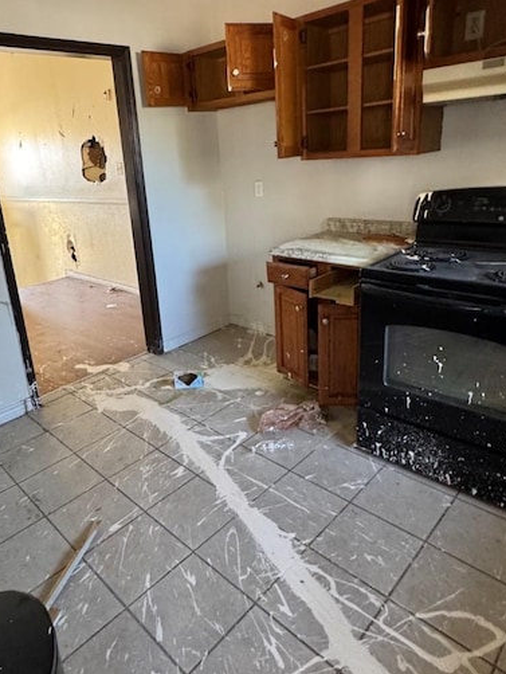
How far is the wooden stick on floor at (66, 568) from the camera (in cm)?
175.0
